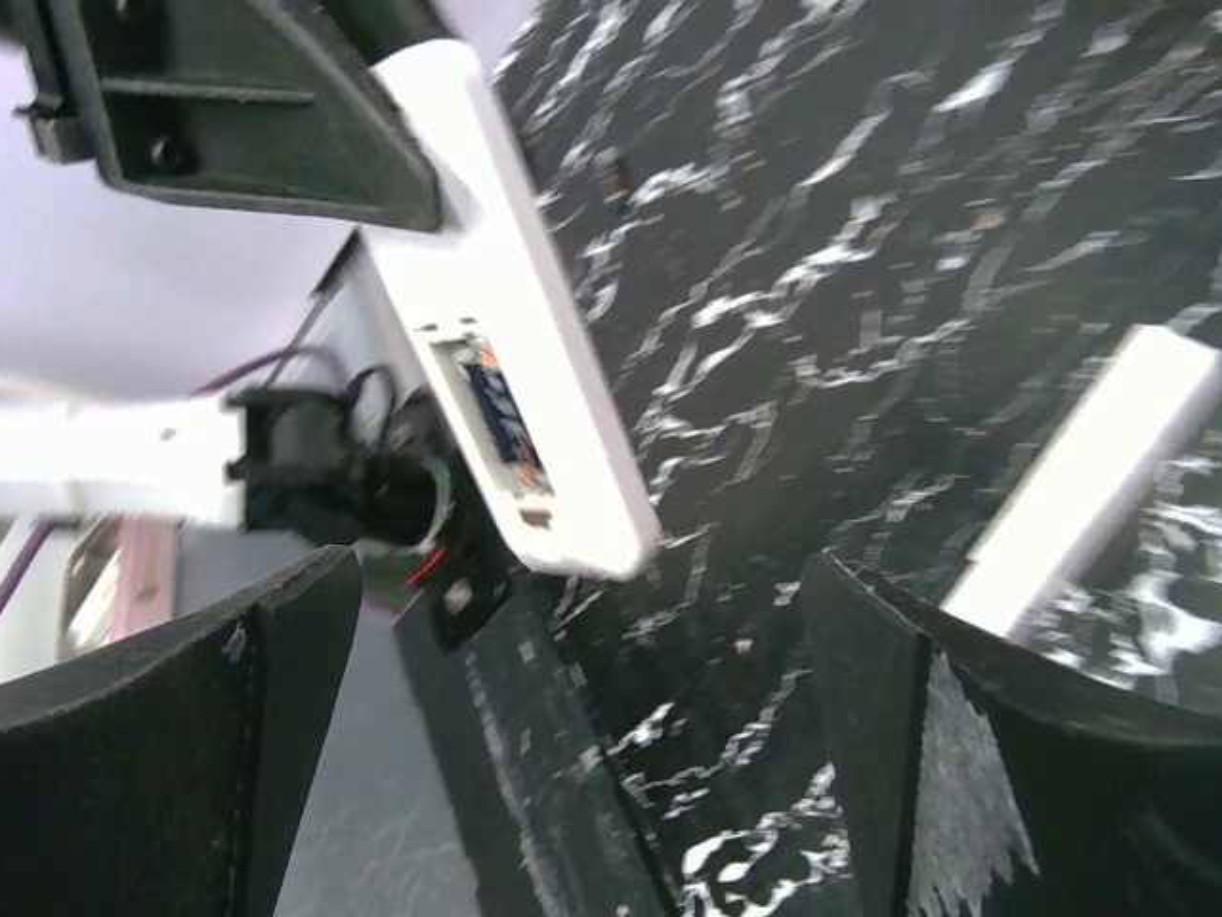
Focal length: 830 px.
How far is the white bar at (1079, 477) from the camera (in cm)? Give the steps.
Actual size ≈ 3.6 cm
Endpoints: (1043, 450), (1127, 513)
Size in pixels = sqrt((1127 - 1043)^2 + (513 - 450)^2) = 105 px
Distance = focal length * actual size / size in pixels = 830 * 3.6 / 105 = 28.5 cm
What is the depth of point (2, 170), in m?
0.60
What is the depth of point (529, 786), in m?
0.46
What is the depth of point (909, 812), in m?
0.10
